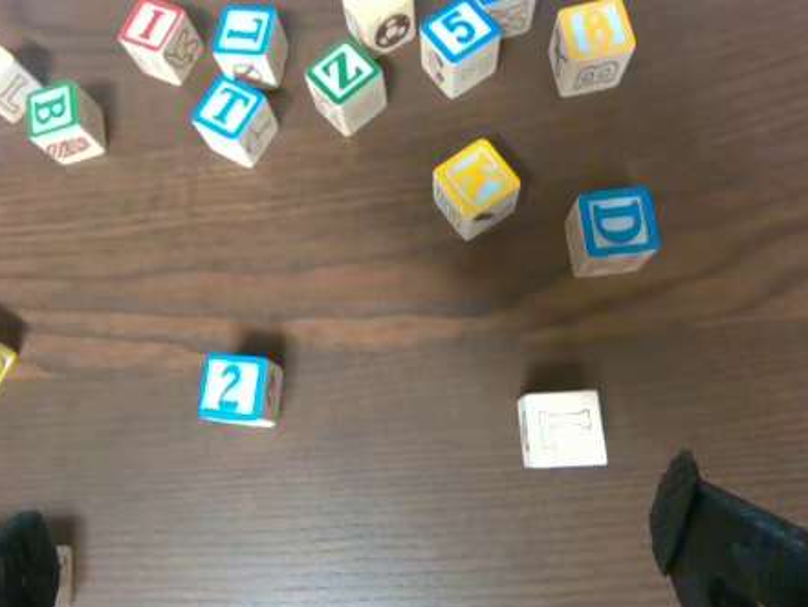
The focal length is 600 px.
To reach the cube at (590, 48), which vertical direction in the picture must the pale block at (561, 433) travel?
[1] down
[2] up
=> [2]
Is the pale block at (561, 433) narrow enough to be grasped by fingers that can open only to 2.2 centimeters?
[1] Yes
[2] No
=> [2]
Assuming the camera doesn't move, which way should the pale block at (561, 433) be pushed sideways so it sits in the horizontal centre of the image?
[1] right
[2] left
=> [2]
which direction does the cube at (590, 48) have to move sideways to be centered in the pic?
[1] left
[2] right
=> [1]
